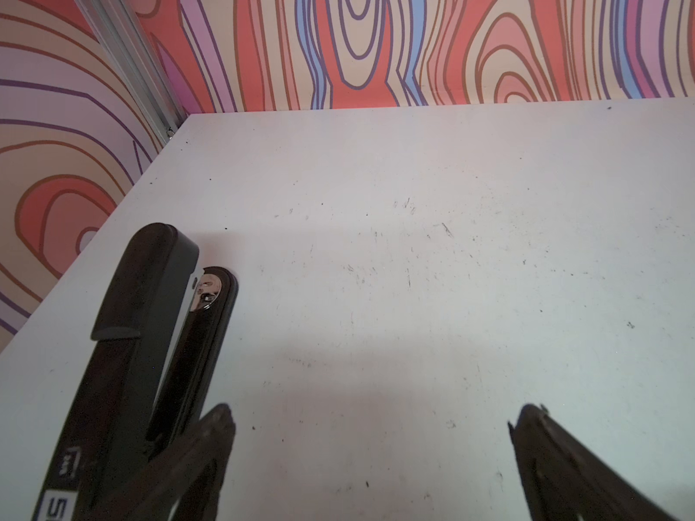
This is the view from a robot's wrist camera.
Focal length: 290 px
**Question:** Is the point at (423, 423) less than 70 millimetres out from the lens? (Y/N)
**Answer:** N

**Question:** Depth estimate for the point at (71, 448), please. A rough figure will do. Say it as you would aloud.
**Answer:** one hundred thirty millimetres

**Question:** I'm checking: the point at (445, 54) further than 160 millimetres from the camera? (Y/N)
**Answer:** Y

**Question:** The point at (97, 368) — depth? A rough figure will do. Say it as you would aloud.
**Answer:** one hundred forty-six millimetres

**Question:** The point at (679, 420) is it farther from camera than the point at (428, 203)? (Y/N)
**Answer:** N

